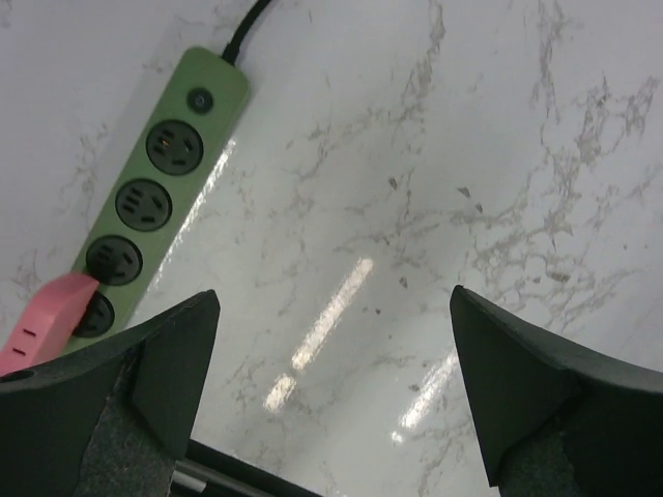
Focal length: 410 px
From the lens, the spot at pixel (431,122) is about 323 millimetres away.
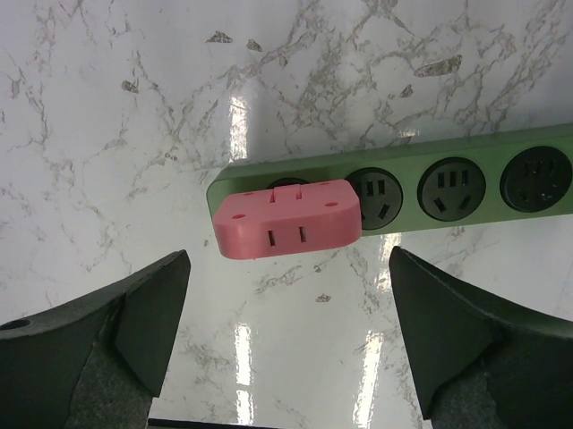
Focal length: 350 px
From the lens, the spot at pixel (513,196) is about 191 millimetres away.
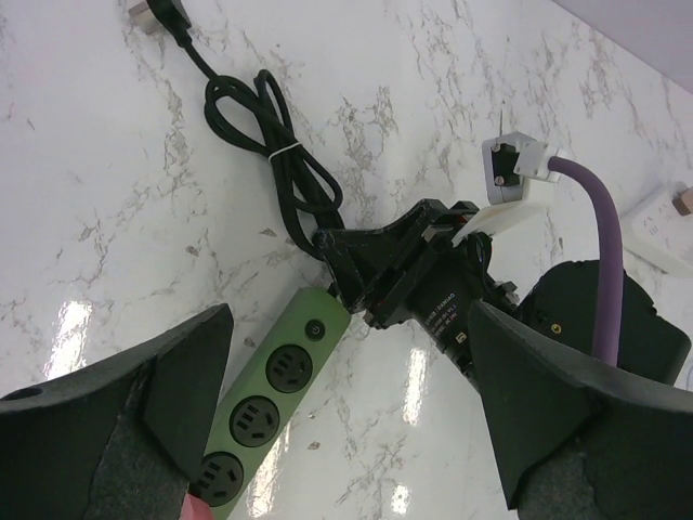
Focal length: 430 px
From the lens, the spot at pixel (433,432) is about 409 millimetres away.
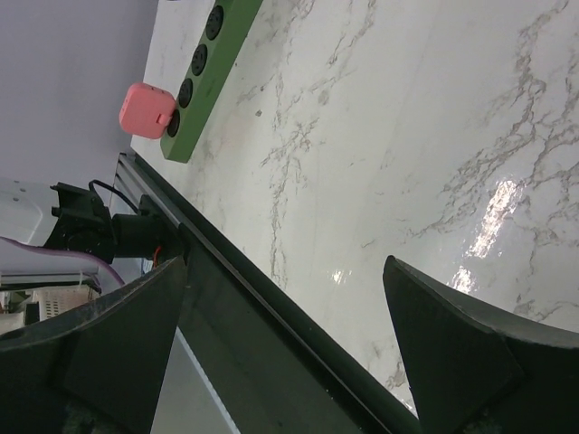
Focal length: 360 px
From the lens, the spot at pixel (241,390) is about 345 millimetres away.
